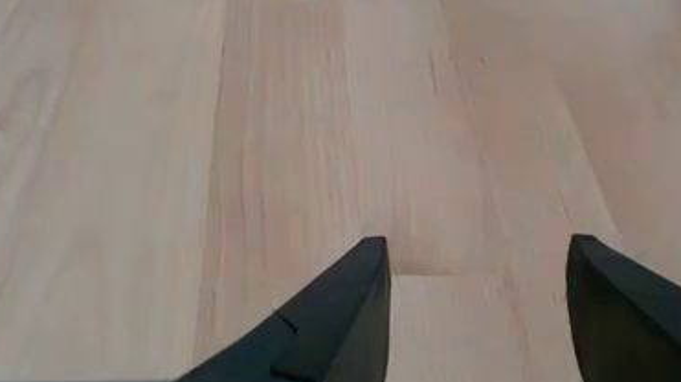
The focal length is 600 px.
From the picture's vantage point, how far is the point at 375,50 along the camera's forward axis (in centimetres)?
24.1

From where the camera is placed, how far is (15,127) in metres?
0.19

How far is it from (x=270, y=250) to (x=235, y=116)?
0.176 feet

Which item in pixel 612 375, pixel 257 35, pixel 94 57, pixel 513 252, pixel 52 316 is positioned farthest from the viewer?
pixel 257 35

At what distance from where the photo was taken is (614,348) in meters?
0.08

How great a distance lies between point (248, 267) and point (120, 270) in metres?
0.03

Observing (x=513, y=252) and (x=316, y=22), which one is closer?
(x=513, y=252)

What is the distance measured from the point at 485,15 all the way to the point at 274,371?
242mm

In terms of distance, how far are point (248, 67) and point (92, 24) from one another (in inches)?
2.21

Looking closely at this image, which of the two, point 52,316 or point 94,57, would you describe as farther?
point 94,57

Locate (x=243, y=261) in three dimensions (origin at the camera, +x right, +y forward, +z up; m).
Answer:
(-0.027, 0.176, -0.020)

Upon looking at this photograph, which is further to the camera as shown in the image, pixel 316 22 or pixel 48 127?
pixel 316 22

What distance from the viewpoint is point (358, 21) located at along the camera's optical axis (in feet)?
0.82

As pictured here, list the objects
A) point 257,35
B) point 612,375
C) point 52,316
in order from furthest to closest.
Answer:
point 257,35 → point 52,316 → point 612,375

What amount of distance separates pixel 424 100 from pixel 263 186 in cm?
7.5

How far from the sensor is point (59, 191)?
0.18 m

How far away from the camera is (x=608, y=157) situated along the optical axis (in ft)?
0.74

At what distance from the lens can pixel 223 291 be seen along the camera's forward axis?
17.0 centimetres

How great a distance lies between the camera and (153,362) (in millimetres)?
156

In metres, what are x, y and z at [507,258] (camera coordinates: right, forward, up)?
(0.055, 0.190, -0.022)

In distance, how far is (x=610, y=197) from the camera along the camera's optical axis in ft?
0.70

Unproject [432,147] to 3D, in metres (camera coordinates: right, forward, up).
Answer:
(0.034, 0.214, 0.016)

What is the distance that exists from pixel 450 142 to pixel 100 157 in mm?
116
